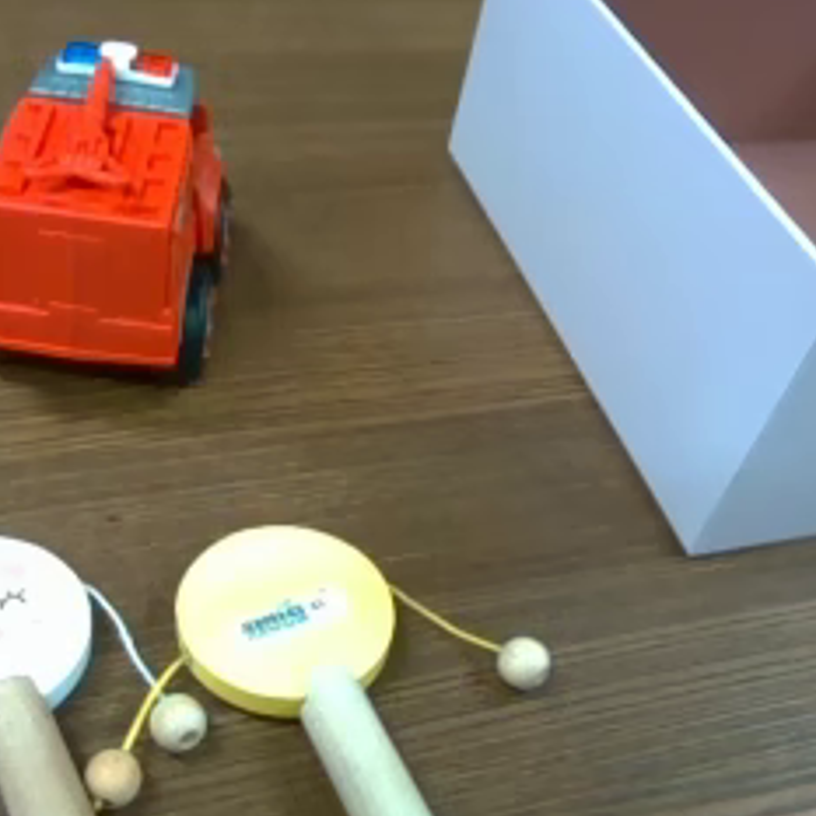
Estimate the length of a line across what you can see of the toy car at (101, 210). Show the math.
Physical size ~ 8.3 cm
Edges: (79, 357), (128, 45)
Apparent size = sqrt((128 - 79)**2 + (357 - 45)**2) = 316 px
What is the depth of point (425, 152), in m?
0.42
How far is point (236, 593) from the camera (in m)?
0.26
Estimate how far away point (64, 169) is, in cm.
26.2
